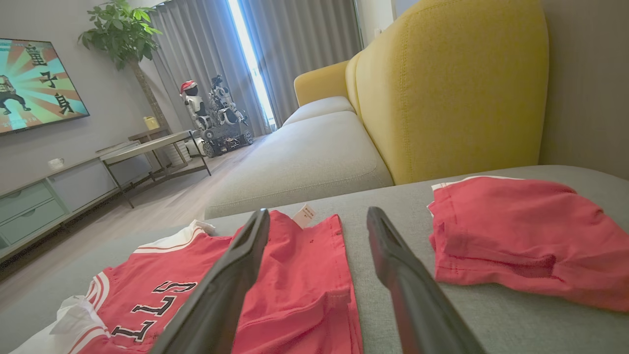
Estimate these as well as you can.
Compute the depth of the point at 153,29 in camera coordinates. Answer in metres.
2.92 m

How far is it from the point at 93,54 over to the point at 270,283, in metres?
3.74 m

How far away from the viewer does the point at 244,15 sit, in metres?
3.19 m

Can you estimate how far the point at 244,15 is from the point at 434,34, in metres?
3.66 m

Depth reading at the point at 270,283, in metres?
0.26 m

